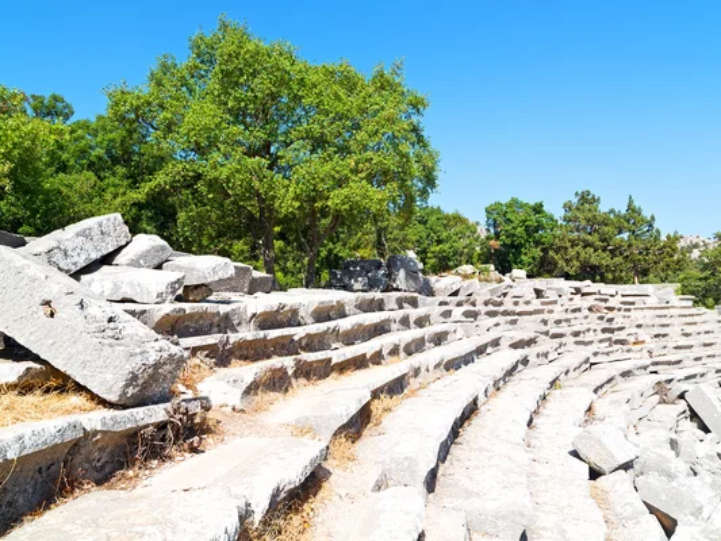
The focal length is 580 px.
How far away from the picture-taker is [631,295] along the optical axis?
76.4 ft

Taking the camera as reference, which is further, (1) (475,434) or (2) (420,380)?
(2) (420,380)

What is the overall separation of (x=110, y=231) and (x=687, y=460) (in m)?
7.48

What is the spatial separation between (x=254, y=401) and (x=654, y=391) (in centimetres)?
940

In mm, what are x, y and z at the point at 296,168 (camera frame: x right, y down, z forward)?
(-1659, -2665, 15052)

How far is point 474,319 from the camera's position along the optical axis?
13.2 m

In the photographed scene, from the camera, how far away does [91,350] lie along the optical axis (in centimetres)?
347

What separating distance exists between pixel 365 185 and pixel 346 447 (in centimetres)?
1112

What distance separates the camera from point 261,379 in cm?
501

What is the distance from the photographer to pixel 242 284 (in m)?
8.21

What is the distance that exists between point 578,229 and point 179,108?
39.7 meters

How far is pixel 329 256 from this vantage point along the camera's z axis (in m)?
28.2

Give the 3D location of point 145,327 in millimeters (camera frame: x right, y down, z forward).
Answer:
(-1435, 383, 3855)

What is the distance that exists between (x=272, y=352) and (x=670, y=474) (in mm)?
4210

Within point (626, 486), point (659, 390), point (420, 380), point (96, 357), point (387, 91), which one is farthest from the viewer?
point (387, 91)

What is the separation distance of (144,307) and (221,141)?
37.7ft

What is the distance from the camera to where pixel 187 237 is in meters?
19.8

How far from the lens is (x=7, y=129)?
14.1 m

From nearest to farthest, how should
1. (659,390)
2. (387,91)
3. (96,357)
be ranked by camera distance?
(96,357), (659,390), (387,91)

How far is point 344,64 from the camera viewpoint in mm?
18470

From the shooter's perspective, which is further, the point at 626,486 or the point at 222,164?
the point at 222,164

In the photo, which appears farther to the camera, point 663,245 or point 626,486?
point 663,245

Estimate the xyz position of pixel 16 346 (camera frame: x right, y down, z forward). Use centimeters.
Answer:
(-252, 56, 425)
